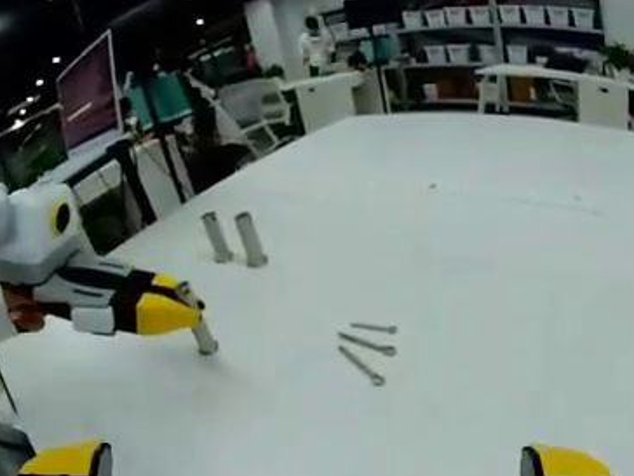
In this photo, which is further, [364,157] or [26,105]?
[26,105]

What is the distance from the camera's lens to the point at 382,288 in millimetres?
346

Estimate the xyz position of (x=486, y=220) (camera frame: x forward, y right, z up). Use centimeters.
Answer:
(42.0, 20.7, 2.6)

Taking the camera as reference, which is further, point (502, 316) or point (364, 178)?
point (364, 178)

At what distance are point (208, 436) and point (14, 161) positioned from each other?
5250 mm

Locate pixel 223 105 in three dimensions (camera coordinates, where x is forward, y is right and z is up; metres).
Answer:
(2.608, -0.680, 1.012)

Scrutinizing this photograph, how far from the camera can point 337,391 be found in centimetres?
24.8

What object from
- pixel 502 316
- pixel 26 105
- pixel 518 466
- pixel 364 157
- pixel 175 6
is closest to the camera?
pixel 518 466

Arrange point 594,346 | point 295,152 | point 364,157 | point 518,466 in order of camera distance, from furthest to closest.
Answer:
point 295,152 → point 364,157 → point 594,346 → point 518,466

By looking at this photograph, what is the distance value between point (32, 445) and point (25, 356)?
18.2cm

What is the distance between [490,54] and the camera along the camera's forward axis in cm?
406.5

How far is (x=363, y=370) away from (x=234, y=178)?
0.635 meters

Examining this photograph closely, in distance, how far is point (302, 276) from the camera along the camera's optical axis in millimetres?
395

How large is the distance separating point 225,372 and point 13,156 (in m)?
5.274

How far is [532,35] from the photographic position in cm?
359.7

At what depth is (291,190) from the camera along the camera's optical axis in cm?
64.9

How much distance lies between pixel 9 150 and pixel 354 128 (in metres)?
4.974

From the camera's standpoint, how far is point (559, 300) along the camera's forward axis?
0.274 metres

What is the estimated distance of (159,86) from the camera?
68.19 inches

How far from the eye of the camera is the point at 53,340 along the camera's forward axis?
386mm

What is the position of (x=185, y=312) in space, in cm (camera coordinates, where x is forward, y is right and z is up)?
(25.5, -9.6, -5.3)

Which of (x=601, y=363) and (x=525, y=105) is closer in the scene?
(x=601, y=363)

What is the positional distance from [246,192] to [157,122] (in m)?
1.394
